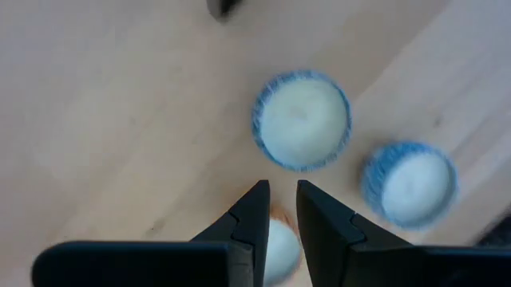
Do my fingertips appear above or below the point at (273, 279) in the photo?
Above
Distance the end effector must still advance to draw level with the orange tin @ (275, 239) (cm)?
4.3 cm
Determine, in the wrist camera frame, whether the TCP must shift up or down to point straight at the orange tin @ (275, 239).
Down
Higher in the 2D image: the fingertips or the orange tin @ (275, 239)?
The fingertips
